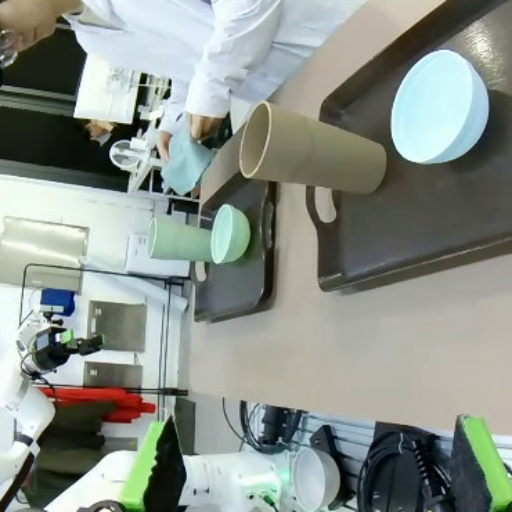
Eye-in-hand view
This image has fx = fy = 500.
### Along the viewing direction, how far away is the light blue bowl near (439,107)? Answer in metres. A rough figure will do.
about 0.44m

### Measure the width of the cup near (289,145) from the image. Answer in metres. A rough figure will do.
about 0.07m

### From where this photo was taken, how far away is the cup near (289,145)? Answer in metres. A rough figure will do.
about 0.52m

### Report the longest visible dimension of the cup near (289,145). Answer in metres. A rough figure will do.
about 0.17m

